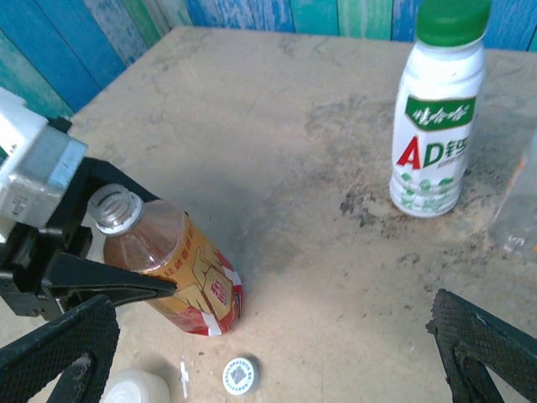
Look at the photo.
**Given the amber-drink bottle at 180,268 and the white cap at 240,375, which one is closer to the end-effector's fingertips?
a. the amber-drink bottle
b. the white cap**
a.

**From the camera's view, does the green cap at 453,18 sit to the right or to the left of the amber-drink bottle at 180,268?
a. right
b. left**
a.

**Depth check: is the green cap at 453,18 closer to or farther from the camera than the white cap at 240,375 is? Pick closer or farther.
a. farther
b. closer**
b.

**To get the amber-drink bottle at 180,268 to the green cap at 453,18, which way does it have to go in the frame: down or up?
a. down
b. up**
b.

